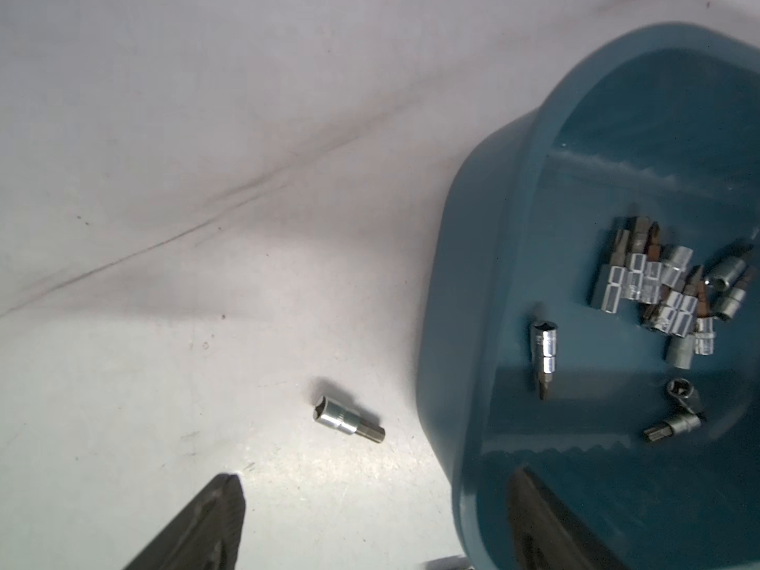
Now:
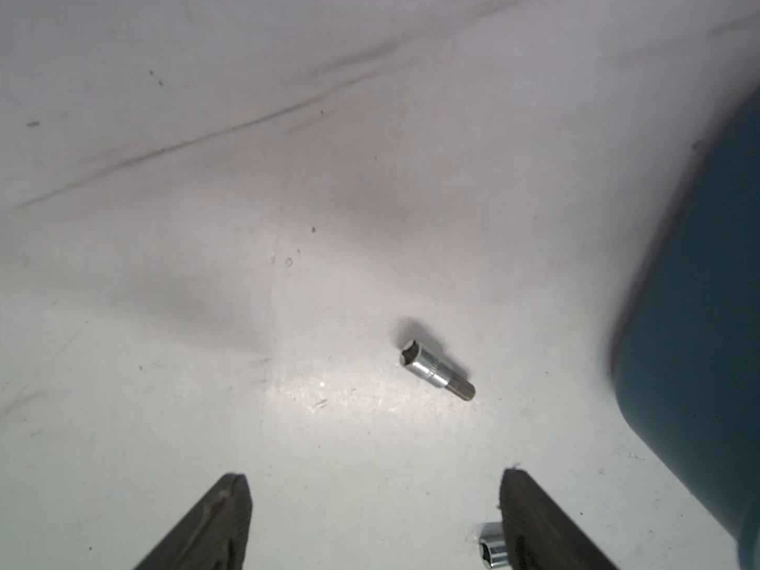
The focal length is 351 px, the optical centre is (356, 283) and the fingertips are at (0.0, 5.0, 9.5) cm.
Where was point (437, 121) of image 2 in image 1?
[312, 223]
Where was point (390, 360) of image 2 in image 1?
[306, 417]
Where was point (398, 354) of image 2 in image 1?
[312, 410]
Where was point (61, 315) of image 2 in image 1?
[0, 422]
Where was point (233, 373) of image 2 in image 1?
[165, 450]
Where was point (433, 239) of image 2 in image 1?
[325, 310]
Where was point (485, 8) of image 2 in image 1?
[334, 144]
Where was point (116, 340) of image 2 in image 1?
[52, 437]
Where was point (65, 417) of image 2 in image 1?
[3, 519]
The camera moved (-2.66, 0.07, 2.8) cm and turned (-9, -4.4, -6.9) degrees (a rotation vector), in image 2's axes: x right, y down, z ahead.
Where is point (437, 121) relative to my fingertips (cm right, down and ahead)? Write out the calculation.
Same point in image 1: (312, 223)
Lens distortion: small
Corrected for the turn = (312, 223) rotated by (9, 4.4, 6.9) degrees = (349, 161)
Shift in x = 349 - 437 = -88 px
Pixels from centre = 349 - 356 = -7 px
Depth = (focal length × move right - pixels from centre × move ahead) / shift = (351 × (-2.66) - (-7) × 2.8) / (-88) = (-933.66 - (-19.6)) / (-88) = -914.06 / (-88) = 10.4 cm
Right of the camera ≈ 2.4 cm
Down from the camera ≈ -4.5 cm
Offset = (right, down, depth) - fingertips = (2.4, -4.5, 10.4) - (0.0, 5.0, 9.5) = (2.4, -9.5, 0.9) cm
Would closing now pinch that exact spot? no
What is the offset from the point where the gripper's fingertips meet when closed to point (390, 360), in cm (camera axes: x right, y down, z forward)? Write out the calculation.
Same point in image 1: (306, 417)
Lens distortion: small
Corrected for the turn = (306, 417) rotated by (9, 4.4, 6.9) degrees = (323, 351)
Shift in x = 323 - 390 = -67 px
Pixels from centre = 323 - 356 = -33 px
Depth = (focal length × move right - pixels from centre × move ahead) / shift = (351 × (-2.66) - (-33) × 2.8) / (-67) = (-933.66 - (-92.4)) / (-67) = -841.26 / (-67) = 12.6 cm
Right of the camera ≈ 1.2 cm
Down from the camera ≈ 2.6 cm
Offset = (right, down, depth) - fingertips = (1.2, 2.6, 12.6) - (0.0, 5.0, 9.5) = (1.2, -2.4, 3.1) cm
Would closing now pinch that exact spot? no
